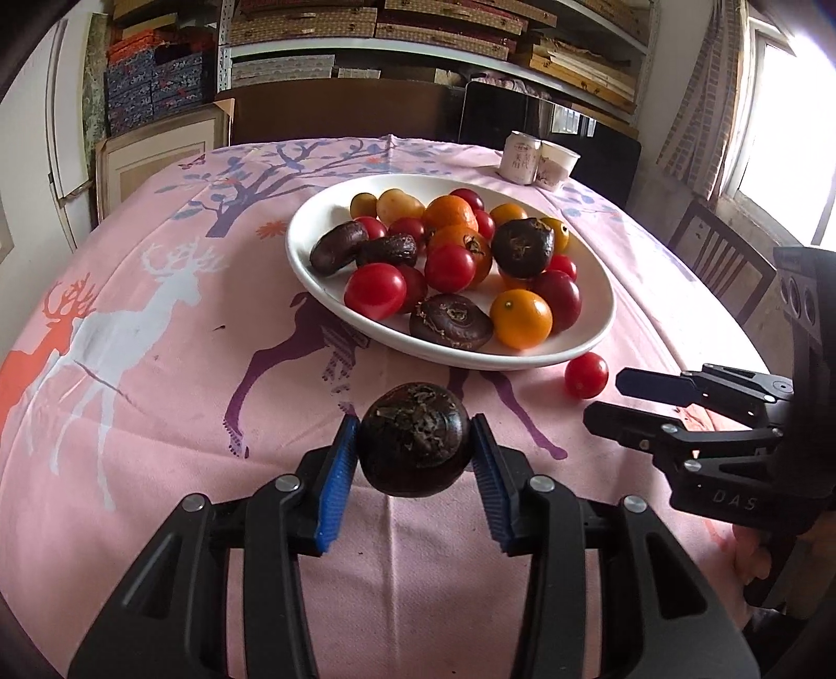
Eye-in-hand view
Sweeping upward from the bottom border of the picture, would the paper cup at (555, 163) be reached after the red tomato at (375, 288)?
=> Yes
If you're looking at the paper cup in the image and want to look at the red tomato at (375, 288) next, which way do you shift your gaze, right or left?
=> Left
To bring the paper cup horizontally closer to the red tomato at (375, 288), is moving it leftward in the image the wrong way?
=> No
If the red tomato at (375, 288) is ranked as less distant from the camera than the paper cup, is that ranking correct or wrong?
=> Correct
